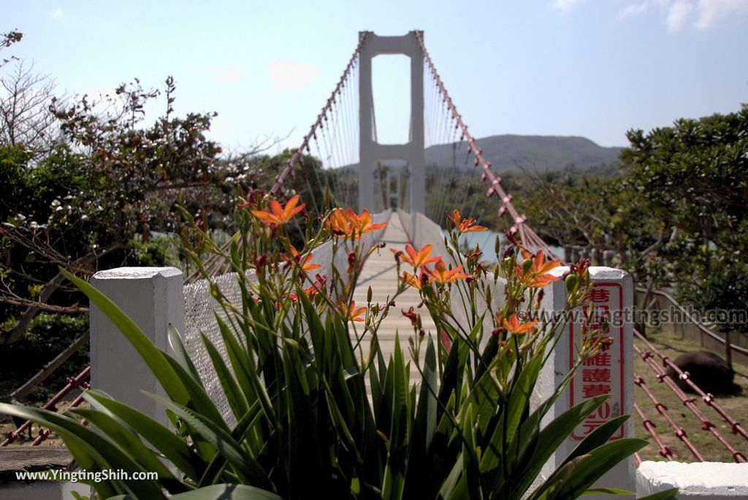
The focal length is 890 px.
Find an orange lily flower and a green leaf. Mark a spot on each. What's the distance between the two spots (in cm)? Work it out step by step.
Orange lily flower: at (351, 223), depth ≈ 105.7 cm
Green leaf: at (220, 442), depth ≈ 103.3 cm
Offset in the image plane ≈ 29.7 cm
Depth offset = 105.7 - 103.3 = 2.4 cm
Straight-line distance = √(offset in the image plane² + depth offset²) = √(29.7² + 2.4²) = 29.8 cm
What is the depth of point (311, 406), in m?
1.070
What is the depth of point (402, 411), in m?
1.086
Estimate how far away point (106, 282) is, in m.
1.197
